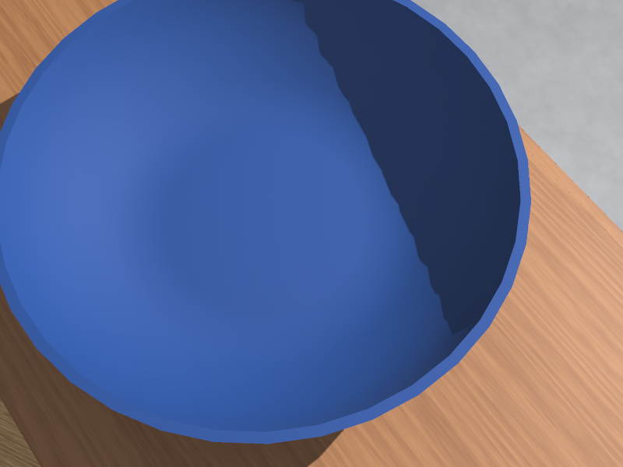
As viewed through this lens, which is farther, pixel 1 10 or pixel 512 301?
pixel 1 10

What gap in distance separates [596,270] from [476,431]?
0.218 feet

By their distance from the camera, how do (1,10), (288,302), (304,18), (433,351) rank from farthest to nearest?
(1,10) → (304,18) → (288,302) → (433,351)

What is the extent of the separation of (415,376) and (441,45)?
10.7 centimetres

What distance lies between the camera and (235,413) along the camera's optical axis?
23.1cm

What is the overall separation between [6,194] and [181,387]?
76 millimetres

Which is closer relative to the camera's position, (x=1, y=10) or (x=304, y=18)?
(x=304, y=18)

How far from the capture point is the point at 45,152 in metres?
0.264

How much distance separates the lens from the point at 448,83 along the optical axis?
27.3 centimetres

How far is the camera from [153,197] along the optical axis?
280 millimetres

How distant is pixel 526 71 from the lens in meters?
1.843

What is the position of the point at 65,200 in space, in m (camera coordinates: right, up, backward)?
(-0.076, 0.010, -0.266)

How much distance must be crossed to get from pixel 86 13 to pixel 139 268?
107mm

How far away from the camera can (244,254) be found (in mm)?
271

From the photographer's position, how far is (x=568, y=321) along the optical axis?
0.267 m

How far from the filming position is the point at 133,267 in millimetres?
268

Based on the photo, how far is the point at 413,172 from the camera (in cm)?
27.9

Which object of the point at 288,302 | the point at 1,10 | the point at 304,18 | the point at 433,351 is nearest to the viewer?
the point at 433,351

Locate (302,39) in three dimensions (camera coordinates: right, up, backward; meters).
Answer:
(-0.003, 0.065, -0.290)

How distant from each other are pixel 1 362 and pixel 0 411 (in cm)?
64.0

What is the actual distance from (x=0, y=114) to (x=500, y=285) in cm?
18.0

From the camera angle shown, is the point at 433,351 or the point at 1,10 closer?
the point at 433,351

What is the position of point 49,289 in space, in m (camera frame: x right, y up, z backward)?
(-0.075, -0.016, -0.245)
